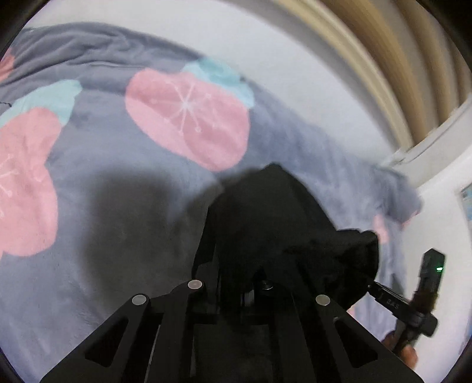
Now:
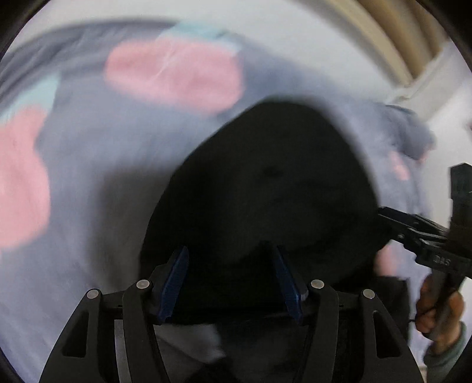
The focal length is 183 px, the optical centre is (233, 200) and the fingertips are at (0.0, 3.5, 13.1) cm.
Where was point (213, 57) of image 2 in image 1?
[229, 106]
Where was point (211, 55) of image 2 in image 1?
[227, 104]
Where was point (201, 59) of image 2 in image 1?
[218, 107]
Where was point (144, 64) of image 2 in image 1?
[162, 102]
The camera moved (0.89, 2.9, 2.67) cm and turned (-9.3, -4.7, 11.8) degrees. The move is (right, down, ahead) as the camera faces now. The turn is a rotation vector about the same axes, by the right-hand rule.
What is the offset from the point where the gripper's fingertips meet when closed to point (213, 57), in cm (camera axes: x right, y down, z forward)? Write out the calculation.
Match in image 1: (229, 106)
Lens distortion: too large to triangulate
Depth by eye: about 20.9 cm
Right of the camera: about -3.0 cm
Down from the camera: about -21.4 cm
From the fingertips = (right, down, depth) - fingertips = (-3.0, -21.4, 20.9) - (0.0, 3.5, 13.1) = (-3.0, -24.9, 7.8) cm
Would the fingertips close on that exact spot? no
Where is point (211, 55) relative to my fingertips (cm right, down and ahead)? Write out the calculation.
Match in image 1: (227, 104)
Lens distortion: too large to triangulate
Depth by eye: about 20.9 cm
Right of the camera: about -3.3 cm
Down from the camera: about -21.9 cm
From the fingertips = (right, down, depth) - fingertips = (-3.3, -21.9, 20.9) - (0.0, 3.5, 13.1) = (-3.3, -25.4, 7.8) cm
Would the fingertips close on that exact spot? no
